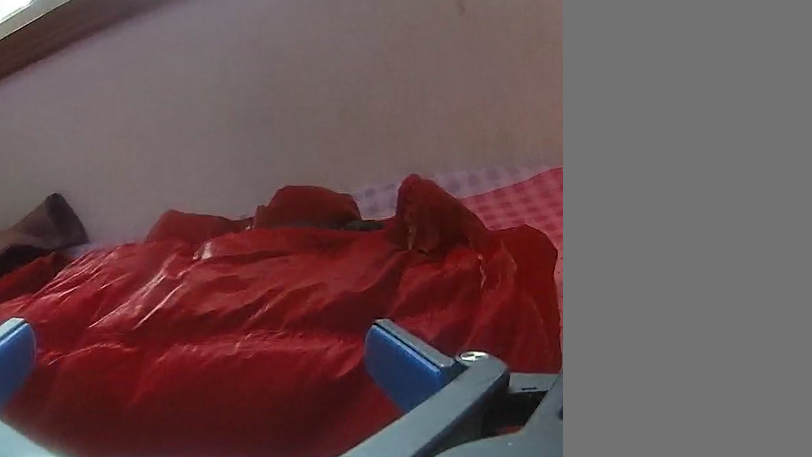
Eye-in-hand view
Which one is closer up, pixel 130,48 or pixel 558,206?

Pixel 558,206

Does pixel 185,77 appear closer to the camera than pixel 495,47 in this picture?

No

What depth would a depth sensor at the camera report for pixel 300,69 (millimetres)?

602 mm

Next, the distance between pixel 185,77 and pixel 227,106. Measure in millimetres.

71 mm

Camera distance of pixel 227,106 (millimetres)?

650 mm

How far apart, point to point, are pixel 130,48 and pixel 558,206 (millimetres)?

590 mm

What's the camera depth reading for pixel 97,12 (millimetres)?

653 mm

